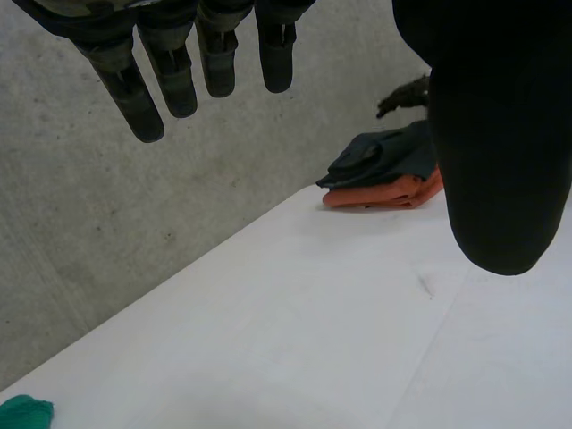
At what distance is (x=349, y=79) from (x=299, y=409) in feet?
3.65

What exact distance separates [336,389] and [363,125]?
1.08m

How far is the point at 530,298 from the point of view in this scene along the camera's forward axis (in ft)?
1.06

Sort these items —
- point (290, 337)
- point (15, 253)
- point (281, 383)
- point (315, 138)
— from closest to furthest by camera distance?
point (281, 383), point (290, 337), point (15, 253), point (315, 138)

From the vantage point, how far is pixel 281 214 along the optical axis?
2.782 feet

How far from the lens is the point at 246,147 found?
2.851 ft

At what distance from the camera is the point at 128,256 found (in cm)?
66.1

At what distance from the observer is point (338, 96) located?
1141 mm

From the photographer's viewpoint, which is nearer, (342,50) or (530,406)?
(530,406)

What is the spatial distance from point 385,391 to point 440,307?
0.11 meters

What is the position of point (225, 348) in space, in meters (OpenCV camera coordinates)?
(-0.073, 0.156, 0.418)

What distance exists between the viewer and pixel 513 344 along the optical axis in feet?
0.94

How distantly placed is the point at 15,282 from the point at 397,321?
564 mm

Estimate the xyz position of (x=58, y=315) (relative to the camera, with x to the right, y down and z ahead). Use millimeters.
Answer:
(-380, 164, 579)

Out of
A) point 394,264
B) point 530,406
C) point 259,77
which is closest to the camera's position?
point 530,406

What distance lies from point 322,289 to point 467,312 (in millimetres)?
180

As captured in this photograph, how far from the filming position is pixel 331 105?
43.83 inches

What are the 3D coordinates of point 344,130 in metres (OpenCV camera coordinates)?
(0.191, -0.290, 1.163)

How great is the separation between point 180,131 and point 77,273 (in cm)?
34.2

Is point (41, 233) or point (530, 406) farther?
point (41, 233)

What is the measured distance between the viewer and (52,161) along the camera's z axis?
1.893 ft

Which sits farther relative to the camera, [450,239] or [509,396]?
[450,239]

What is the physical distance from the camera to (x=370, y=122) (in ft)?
4.20
